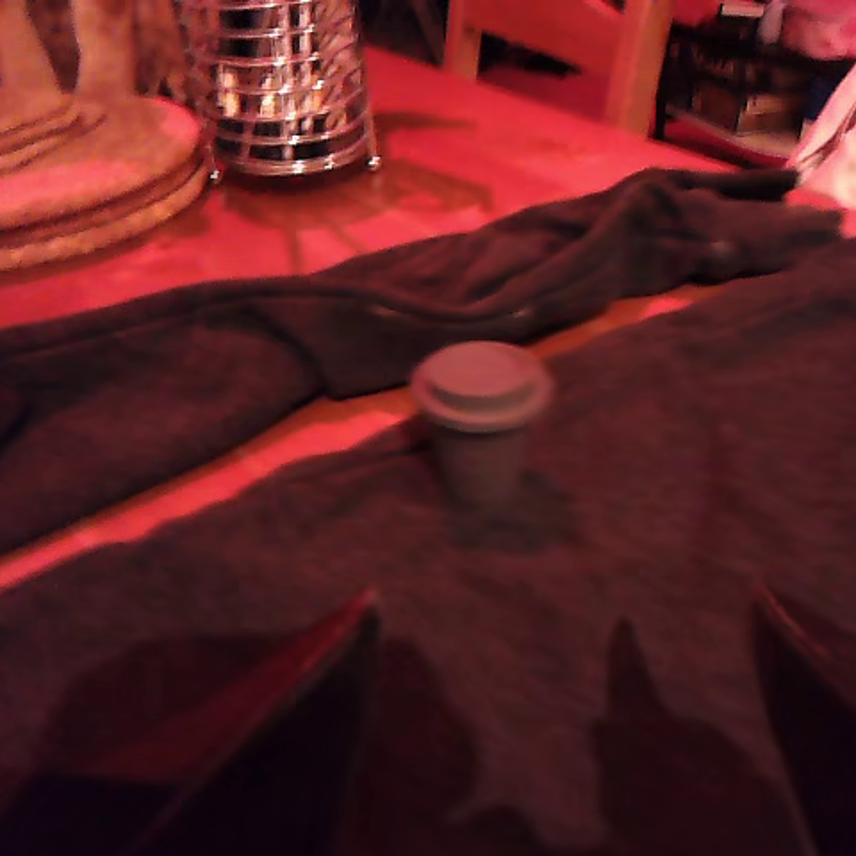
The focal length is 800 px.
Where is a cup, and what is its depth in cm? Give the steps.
Pixel: (482, 393)
Endpoints: (466, 342), (517, 485)
Size in pixels = sqrt((517 - 466)**2 + (485 - 342)**2) = 152 px
Real size ~ 4.2 cm
Depth = focal length * real size / size in pixels = 800 * 4.2 / 152 = 22.1 cm
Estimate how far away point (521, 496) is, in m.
0.226
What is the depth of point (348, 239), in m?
0.378
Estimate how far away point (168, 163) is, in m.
0.384
